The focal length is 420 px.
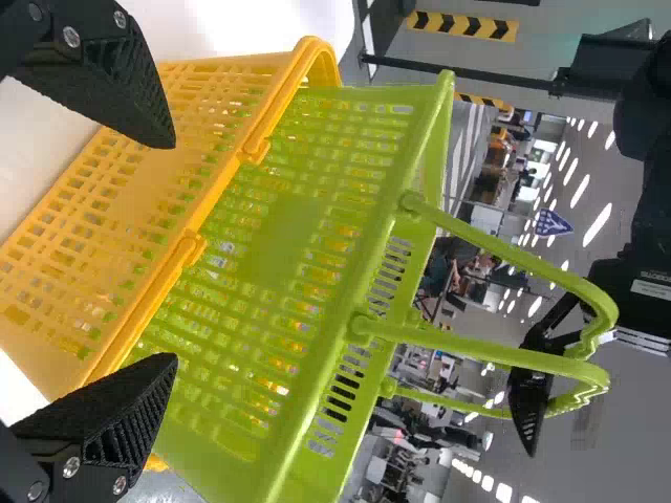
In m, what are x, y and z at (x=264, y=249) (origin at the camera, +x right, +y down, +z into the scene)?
(-0.057, 0.001, 0.314)

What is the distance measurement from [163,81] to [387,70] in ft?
9.70

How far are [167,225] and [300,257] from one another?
3.81 inches

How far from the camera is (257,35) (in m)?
0.57

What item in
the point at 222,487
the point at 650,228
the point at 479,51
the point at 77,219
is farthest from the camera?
the point at 479,51

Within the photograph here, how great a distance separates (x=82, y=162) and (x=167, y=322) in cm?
17.9

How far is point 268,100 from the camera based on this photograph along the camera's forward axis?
313 mm

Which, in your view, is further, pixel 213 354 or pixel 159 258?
pixel 213 354

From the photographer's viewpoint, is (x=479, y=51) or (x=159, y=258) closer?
(x=159, y=258)

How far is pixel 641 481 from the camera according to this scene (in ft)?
10.89

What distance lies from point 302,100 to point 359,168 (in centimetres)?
11.4

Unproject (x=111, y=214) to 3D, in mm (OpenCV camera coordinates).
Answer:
(-176, -27, 316)

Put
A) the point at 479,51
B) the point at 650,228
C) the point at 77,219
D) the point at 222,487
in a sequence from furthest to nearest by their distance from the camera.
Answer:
1. the point at 479,51
2. the point at 77,219
3. the point at 650,228
4. the point at 222,487

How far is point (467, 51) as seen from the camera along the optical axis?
10.042 feet

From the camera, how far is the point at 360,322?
0.829ft

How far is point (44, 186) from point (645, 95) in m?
0.53

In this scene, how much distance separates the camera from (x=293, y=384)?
0.818 ft

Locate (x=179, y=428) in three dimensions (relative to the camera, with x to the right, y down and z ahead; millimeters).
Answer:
(-104, 116, 265)

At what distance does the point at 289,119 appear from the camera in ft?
1.25

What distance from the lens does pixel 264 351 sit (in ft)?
0.89

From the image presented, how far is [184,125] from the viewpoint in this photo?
0.35m

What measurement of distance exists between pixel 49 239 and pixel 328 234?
8.84 inches
